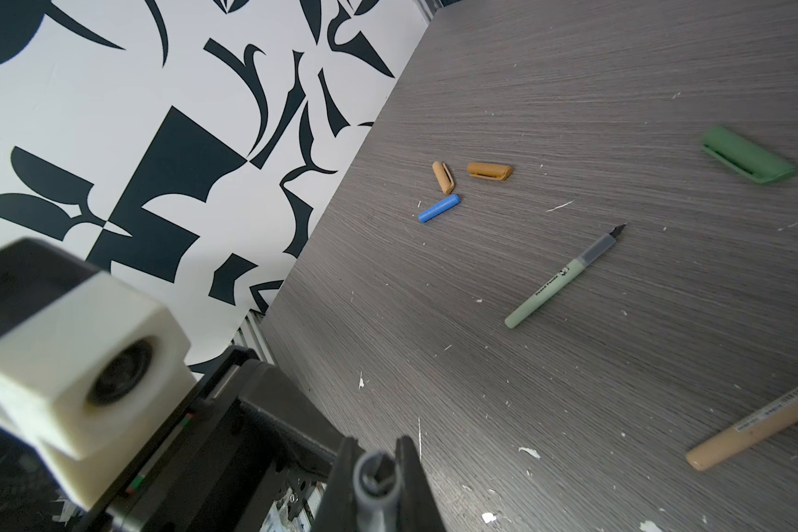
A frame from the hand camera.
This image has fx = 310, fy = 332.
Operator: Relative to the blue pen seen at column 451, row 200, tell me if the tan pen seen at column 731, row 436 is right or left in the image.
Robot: Right
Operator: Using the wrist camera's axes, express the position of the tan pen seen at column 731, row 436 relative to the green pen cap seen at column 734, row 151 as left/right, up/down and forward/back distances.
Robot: 5.5 centimeters to the left / 17.3 centimeters down / 4.6 centimeters back
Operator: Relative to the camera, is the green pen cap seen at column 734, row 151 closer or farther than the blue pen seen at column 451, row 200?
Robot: Closer
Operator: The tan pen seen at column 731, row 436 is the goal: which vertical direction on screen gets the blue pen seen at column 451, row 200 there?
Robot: Down
